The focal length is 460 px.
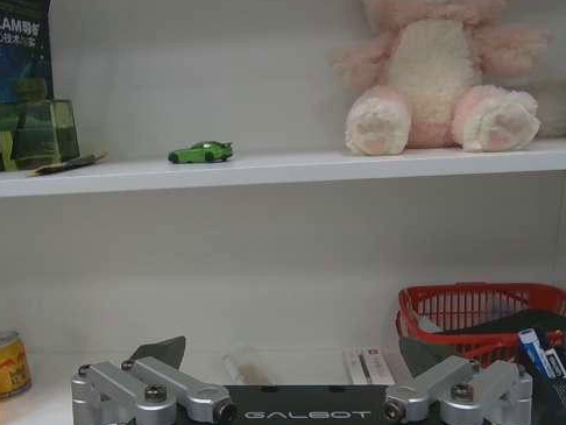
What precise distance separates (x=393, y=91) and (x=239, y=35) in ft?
0.872

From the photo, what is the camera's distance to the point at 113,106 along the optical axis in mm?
713

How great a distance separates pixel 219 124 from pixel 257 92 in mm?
75

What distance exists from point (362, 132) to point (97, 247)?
496mm

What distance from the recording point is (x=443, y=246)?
73.3 cm

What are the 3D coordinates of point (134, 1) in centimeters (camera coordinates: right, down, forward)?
(-21.6, -30.6, 67.8)

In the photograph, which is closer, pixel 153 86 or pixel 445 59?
pixel 445 59

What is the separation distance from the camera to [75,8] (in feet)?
2.246

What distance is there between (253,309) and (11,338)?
380mm

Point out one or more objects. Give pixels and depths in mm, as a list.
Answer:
- green toy car [202,151]: 546 mm
- dark pen [69,164]: 568 mm
- black pen holder [565,408]: 491 mm
- red basket [502,311]: 733 mm

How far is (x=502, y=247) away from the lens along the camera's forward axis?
729mm

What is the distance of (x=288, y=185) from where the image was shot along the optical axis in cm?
72.3

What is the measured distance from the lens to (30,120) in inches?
23.46

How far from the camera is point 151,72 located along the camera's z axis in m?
0.699

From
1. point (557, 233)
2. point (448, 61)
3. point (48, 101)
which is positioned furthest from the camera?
point (557, 233)

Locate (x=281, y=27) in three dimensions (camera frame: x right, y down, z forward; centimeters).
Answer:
(-0.3, -26.5, 67.6)

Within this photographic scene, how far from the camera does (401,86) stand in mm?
560

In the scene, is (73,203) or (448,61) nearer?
(448,61)
